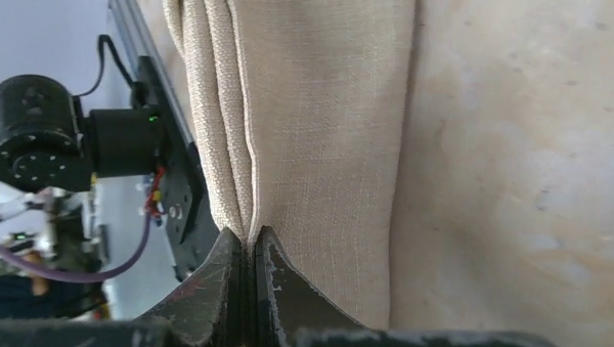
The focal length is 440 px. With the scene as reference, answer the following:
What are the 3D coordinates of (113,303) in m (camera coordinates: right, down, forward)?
(-0.341, 0.229, 0.746)

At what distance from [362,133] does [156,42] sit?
34.4 centimetres

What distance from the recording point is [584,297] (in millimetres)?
119

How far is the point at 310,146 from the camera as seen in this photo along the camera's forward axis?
0.480ft

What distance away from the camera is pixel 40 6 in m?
0.554

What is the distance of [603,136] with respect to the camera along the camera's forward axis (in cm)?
11.2

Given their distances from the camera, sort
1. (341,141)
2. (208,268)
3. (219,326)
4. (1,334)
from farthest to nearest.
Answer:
1. (341,141)
2. (208,268)
3. (219,326)
4. (1,334)

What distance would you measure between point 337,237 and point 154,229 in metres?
0.376

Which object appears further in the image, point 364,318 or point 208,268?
point 364,318

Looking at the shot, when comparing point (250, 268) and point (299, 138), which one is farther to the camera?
point (299, 138)

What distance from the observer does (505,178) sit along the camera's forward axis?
0.134 metres

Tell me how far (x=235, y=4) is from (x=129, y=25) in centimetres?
44.4

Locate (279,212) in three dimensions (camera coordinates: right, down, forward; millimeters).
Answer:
(-9, 12, 142)

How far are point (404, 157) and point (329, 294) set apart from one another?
0.185ft

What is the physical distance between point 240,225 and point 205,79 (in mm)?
45

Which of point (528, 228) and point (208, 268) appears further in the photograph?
point (528, 228)

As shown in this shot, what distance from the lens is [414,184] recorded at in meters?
0.163

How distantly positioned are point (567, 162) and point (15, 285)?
2.972m

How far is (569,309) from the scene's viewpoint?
122 millimetres

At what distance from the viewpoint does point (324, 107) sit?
0.489 ft

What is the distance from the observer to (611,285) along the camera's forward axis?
11.3cm

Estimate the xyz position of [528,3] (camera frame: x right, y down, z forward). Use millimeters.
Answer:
(59, -46, 124)

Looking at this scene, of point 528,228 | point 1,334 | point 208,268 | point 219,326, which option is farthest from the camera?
point 528,228
